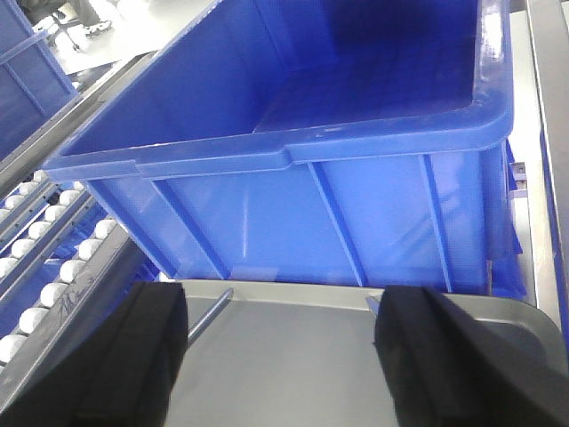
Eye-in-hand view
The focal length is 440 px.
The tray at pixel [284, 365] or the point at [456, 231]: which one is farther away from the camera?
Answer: the tray at pixel [284, 365]
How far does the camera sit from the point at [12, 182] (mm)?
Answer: approx. 845 millimetres
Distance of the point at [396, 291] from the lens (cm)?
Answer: approx. 11.1 centimetres
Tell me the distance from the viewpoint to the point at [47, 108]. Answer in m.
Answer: approx. 1.016 metres
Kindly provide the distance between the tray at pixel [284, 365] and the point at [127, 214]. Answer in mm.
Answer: approx. 191 millimetres
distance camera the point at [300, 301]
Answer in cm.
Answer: approx. 37.1 centimetres
